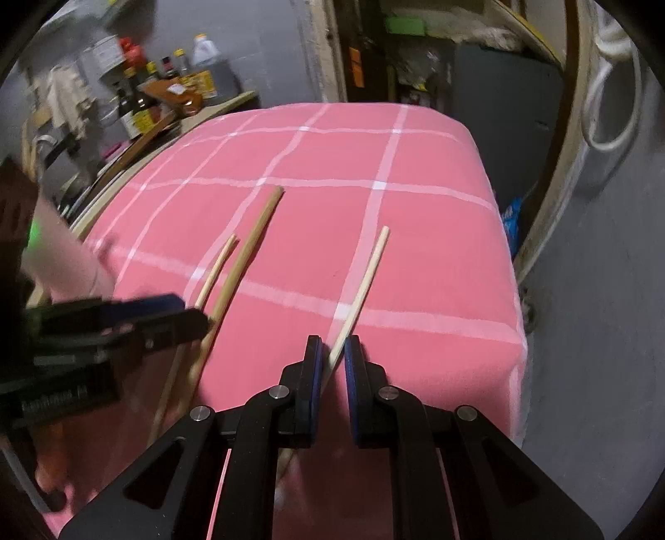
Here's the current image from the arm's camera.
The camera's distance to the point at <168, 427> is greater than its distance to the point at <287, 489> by 2.3 cm.
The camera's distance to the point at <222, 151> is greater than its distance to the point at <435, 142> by 5.4 cm.
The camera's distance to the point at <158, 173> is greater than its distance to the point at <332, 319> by 15.0 cm.
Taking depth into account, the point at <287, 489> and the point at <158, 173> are 38.8 cm apart.
